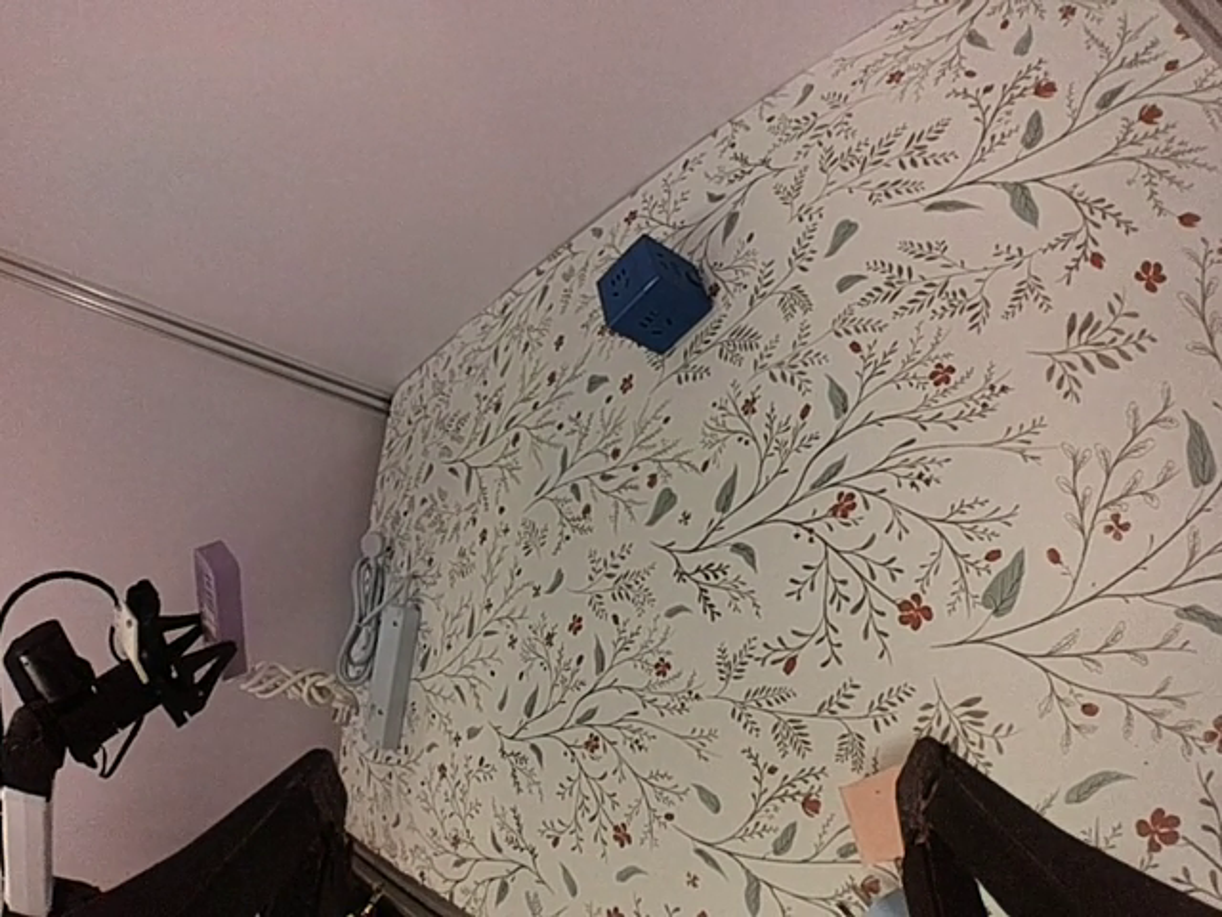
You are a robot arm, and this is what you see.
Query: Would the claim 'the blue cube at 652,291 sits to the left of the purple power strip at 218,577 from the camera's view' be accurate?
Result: no
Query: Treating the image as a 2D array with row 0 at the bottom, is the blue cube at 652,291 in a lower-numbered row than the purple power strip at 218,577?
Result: no
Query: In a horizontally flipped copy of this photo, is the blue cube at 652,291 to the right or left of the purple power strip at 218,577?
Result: left
